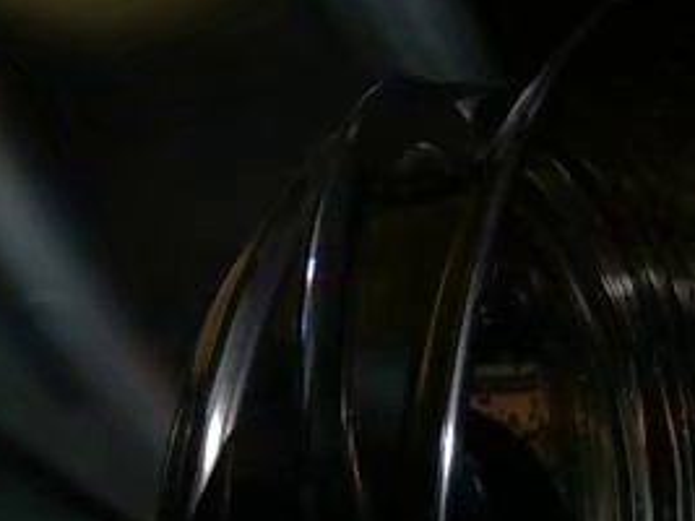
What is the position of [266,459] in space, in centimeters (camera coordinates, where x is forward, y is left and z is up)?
(9.0, 0.7, -1.7)

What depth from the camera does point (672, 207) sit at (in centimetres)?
18.9

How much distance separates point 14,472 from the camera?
1.371 ft

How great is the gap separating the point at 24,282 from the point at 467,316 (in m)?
0.383

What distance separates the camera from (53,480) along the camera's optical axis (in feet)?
1.406

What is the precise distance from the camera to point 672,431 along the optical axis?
199 millimetres

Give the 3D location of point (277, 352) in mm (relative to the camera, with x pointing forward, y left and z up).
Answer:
(101, 7, -9)

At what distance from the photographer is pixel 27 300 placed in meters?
0.443

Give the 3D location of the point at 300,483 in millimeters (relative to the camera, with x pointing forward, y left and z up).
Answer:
(88, 4, -19)

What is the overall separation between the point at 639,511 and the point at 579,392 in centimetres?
2.5

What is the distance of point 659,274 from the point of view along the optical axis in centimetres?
19.5

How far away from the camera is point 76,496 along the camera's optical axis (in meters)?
0.433

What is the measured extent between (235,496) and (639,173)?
119mm

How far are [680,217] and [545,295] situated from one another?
0.029 m

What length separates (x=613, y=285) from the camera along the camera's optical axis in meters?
0.192

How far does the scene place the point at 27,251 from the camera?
1.456 ft
